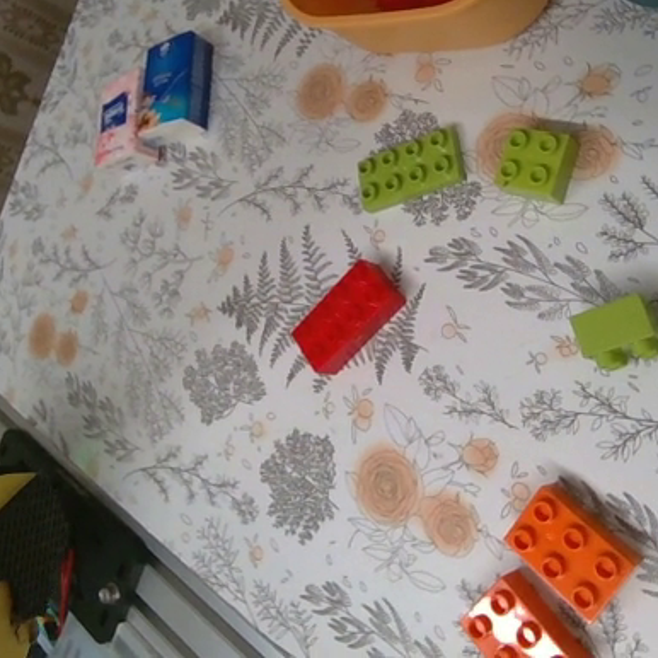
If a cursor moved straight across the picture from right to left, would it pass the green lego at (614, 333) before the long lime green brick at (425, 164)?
Yes.
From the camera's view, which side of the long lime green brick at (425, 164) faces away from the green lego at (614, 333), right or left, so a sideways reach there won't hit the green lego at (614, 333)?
Left.
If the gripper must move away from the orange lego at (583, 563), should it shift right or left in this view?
Left.
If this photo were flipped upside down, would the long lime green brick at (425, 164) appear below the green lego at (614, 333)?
Yes.
